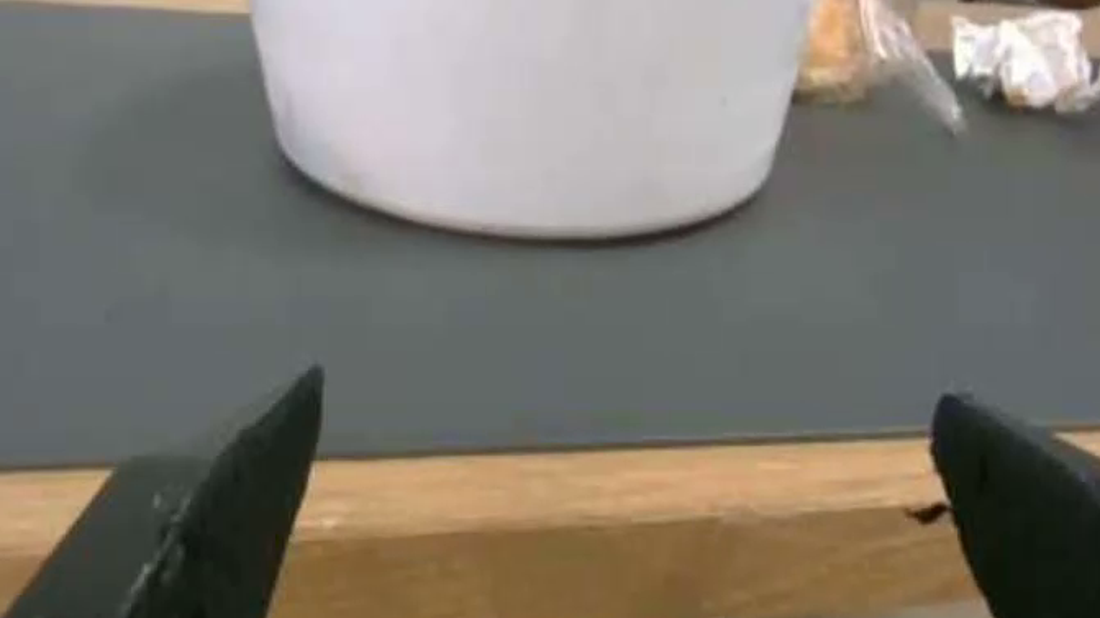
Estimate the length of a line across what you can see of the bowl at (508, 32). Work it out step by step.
Real size ≈ 16.9 cm
Endpoints: (254, 32), (805, 32)
Apparent size = 805 − 254 = 551 px
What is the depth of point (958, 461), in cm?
11.4
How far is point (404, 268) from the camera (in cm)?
21.9
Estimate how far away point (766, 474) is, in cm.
16.5
